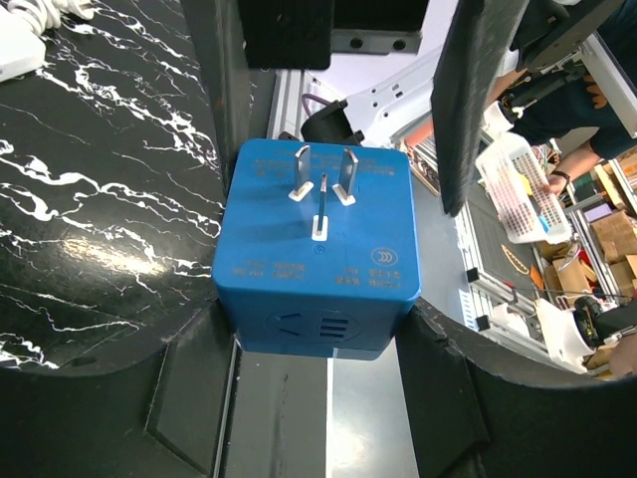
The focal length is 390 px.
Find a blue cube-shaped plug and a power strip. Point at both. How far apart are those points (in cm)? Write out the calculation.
Blue cube-shaped plug: at (317, 269), depth ≈ 10.9 cm
Power strip: at (23, 50), depth ≈ 38.2 cm
Gap across the image ≈ 35.4 cm
Depth gap = 38.2 − 10.9 = 27.3 cm
Straight-line distance = √(gap across the image² + depth gap²) = √(35.4² + 27.3²) = 44.7 cm
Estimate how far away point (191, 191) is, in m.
0.473
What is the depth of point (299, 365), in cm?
46.0
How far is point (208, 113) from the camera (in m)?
0.550
